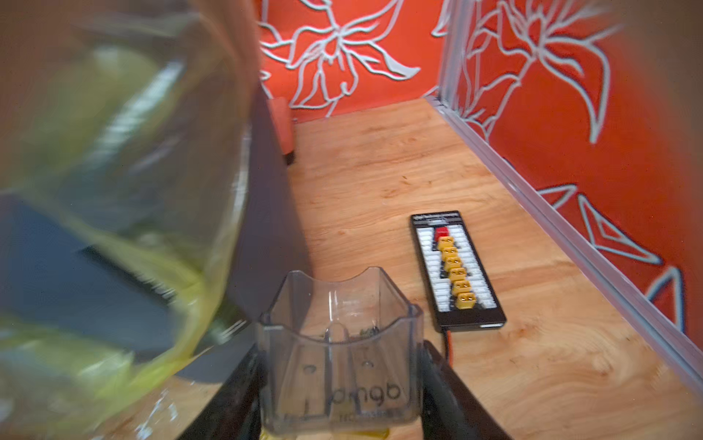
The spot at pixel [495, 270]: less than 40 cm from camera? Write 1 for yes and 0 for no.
1
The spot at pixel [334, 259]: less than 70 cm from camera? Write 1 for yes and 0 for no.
1
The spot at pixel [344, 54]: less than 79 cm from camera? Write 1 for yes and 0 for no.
1
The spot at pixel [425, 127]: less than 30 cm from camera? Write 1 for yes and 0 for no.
0
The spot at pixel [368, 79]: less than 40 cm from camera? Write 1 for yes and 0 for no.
0
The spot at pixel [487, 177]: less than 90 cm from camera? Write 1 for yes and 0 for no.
1
